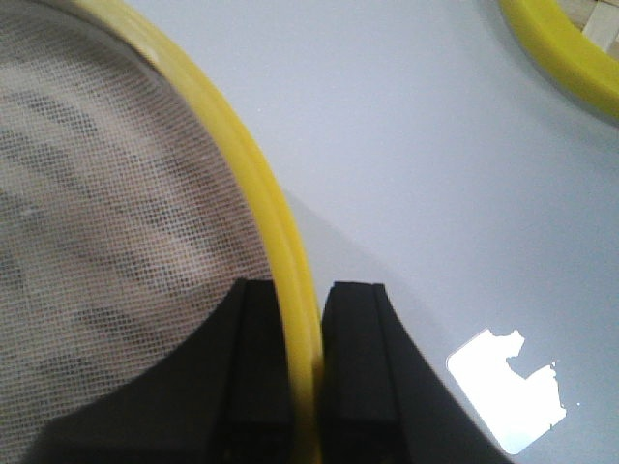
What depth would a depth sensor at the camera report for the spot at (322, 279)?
9.0 inches
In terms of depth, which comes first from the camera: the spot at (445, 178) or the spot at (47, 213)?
The spot at (47, 213)
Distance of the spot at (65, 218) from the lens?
6.2 inches
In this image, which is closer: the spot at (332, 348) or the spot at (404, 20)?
The spot at (332, 348)
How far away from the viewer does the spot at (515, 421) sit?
8.7 inches
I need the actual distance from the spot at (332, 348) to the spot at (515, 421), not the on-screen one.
6.8 inches
